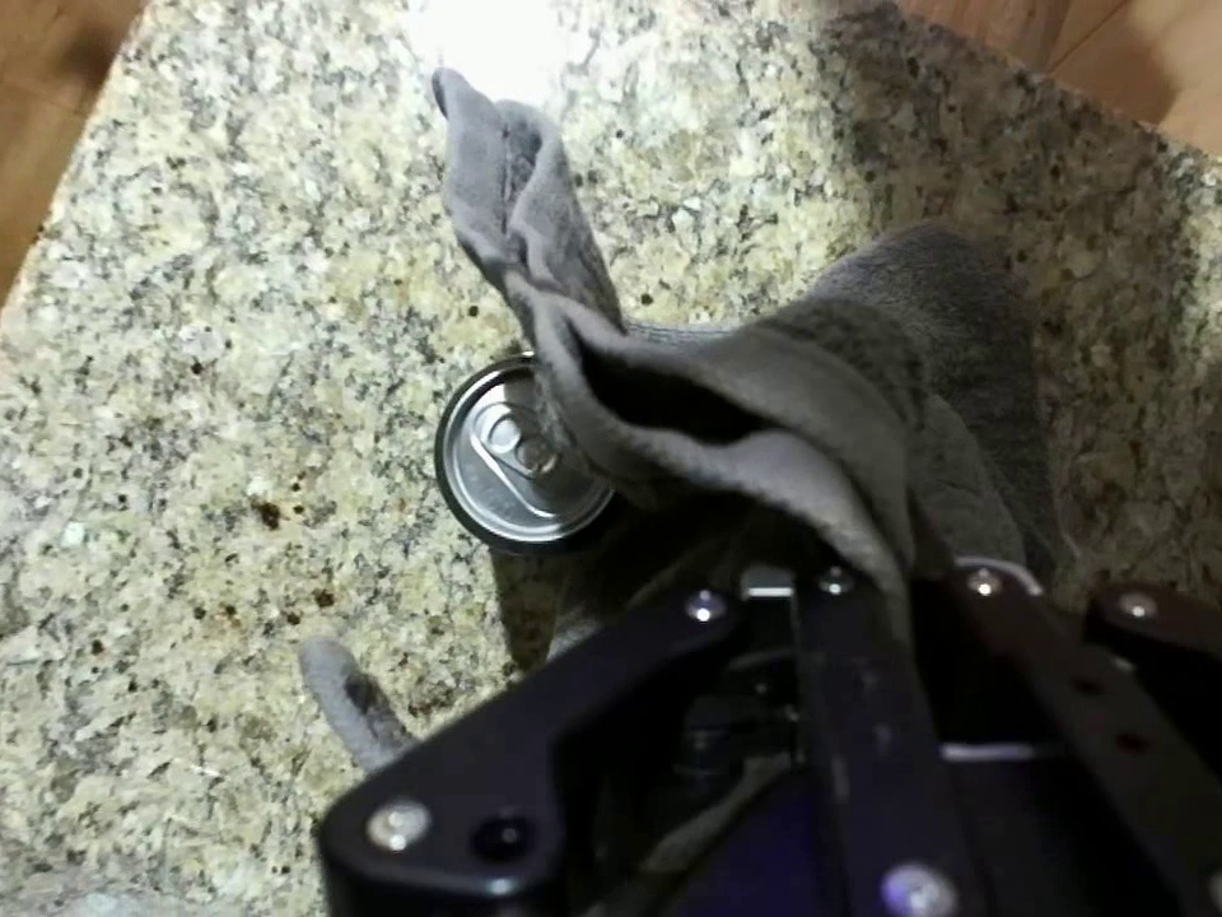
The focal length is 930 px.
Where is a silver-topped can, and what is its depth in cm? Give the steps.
Location: (527, 498)
Opposite edges: (462, 385), (561, 549)
Span in pixels = √((561 − 462)² + (549 − 385)²) = 192 px
Physical span ≈ 5.9 cm
Depth = focal length × physical span / span in pixels = 930 × 5.9 / 192 = 28.6 cm
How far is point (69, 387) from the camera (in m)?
0.380
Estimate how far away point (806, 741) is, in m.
0.092
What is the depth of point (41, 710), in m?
0.375
